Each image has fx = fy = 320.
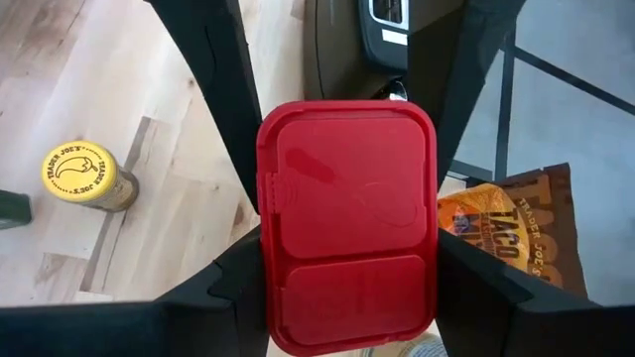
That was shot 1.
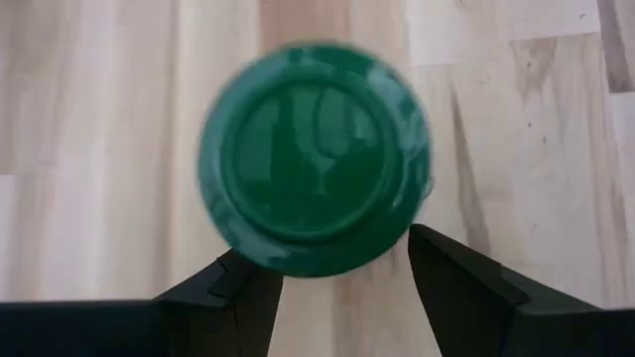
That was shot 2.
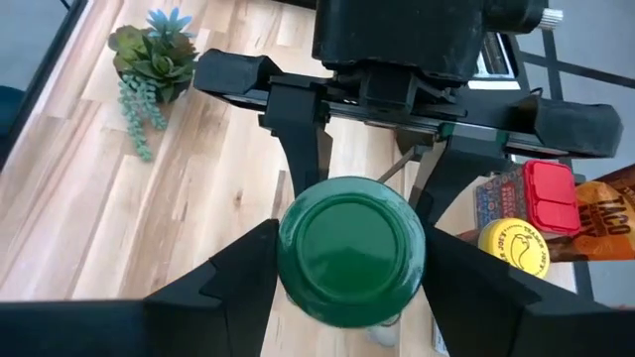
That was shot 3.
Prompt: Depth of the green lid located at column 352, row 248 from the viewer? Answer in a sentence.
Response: It's 9.1cm away.

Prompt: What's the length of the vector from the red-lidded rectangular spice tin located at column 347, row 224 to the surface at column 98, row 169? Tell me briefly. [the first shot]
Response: About 25.1cm, straight-line.

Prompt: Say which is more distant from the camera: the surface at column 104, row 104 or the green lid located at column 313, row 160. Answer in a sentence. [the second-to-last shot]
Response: The surface at column 104, row 104 is further.

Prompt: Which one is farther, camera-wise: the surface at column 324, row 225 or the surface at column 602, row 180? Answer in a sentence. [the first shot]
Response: The surface at column 602, row 180 is further away.

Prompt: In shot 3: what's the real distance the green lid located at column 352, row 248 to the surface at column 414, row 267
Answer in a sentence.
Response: My estimate is 1.8cm.

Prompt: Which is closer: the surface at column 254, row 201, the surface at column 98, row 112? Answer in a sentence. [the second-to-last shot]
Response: The surface at column 254, row 201 is nearer the lens.

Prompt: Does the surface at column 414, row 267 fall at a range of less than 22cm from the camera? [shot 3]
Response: Yes

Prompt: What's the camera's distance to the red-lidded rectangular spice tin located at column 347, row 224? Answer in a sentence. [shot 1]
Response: The red-lidded rectangular spice tin located at column 347, row 224 sits about 8.1cm away.

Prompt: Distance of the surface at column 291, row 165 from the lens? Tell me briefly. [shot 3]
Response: Maybe 15.8cm.

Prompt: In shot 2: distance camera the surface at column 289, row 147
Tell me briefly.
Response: Maybe 6.1cm.

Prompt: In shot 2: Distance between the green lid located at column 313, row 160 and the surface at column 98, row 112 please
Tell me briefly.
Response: Around 18.9cm, point to point.

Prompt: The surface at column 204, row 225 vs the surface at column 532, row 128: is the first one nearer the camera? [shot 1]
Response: Yes

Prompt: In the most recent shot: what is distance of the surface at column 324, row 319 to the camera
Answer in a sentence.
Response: That's 9.0cm.

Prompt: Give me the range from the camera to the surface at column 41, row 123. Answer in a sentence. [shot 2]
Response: The surface at column 41, row 123 sits about 19.7cm away.

